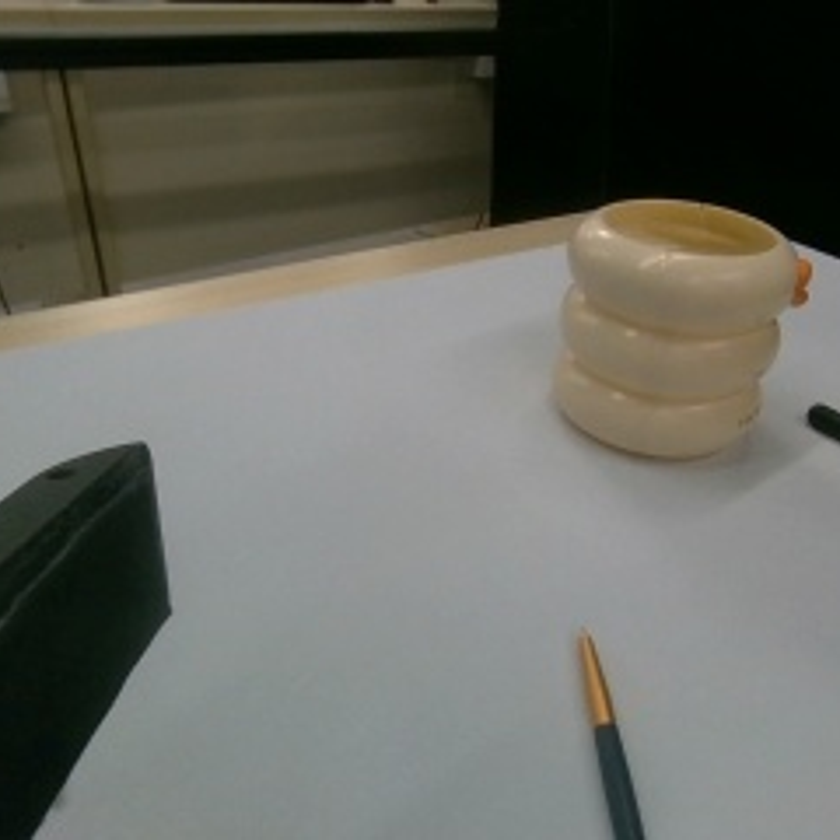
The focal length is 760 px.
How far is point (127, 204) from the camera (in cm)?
147.4
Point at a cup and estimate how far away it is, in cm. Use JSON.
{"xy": [687, 274], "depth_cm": 30.9}
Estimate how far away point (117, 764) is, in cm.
21.6
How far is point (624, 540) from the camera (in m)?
0.311
